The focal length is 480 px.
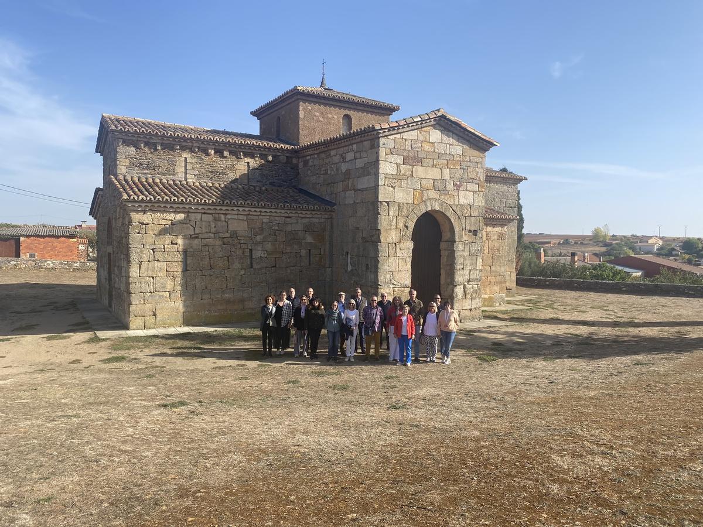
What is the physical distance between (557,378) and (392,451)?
177 inches

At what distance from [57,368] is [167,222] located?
17.1 ft

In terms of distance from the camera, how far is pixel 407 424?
6336 millimetres

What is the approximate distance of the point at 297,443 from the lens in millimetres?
5727

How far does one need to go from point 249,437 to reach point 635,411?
5027mm

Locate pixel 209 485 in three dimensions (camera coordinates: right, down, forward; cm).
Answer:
(-137, 214, 466)

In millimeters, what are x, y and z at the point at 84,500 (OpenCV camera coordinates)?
(-2423, 2152, 4387)

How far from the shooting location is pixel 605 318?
16422mm

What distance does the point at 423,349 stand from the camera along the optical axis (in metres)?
11.6

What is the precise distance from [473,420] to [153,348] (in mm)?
7766

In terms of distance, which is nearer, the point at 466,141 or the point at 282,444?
the point at 282,444

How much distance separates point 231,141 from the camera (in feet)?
54.7

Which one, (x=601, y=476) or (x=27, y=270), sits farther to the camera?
(x=27, y=270)

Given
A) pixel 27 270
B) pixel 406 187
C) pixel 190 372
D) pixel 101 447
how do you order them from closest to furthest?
pixel 101 447, pixel 190 372, pixel 406 187, pixel 27 270

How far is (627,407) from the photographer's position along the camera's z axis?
6.63 meters

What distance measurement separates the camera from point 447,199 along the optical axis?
580 inches

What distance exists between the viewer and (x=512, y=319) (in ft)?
52.5

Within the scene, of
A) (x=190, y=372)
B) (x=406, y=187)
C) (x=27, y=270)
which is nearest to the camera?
(x=190, y=372)

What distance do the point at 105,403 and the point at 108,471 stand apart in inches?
97.4

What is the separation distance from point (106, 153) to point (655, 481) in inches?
710

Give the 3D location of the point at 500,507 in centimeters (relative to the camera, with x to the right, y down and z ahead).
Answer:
(126, 208, 412)

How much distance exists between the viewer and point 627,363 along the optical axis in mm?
9602

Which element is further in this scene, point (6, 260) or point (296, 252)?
point (6, 260)
